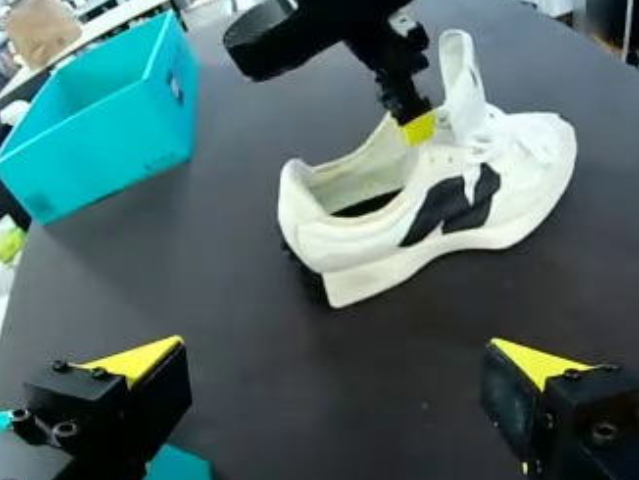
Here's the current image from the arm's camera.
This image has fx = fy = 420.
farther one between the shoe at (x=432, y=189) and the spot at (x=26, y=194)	spot at (x=26, y=194)
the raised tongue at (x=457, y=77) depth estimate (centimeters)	26.6
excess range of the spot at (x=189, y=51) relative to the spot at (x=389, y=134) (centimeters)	41.2
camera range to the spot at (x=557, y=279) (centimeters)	30.5
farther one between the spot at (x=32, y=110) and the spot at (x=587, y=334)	spot at (x=32, y=110)
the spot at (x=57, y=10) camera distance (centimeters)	164.2
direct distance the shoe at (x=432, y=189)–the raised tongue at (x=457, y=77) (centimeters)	8.3
